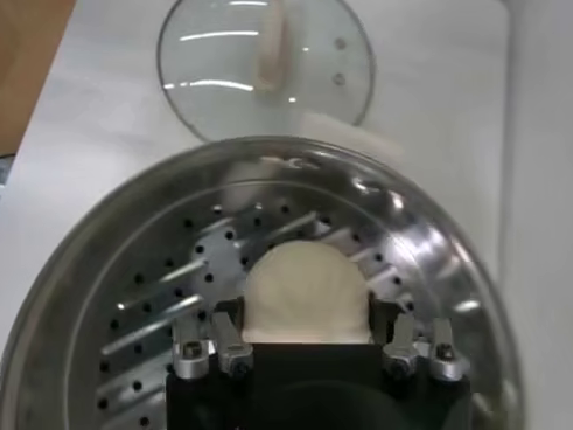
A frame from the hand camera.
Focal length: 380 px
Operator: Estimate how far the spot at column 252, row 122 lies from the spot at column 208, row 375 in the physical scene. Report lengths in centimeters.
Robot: 37.7
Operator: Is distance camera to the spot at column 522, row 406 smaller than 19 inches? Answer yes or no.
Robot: Yes.
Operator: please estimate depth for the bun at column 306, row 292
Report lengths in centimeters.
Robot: 22.5
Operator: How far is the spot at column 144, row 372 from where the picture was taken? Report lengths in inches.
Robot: 10.7
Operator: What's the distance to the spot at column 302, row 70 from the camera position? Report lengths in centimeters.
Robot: 50.6
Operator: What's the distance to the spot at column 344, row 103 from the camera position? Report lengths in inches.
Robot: 19.8
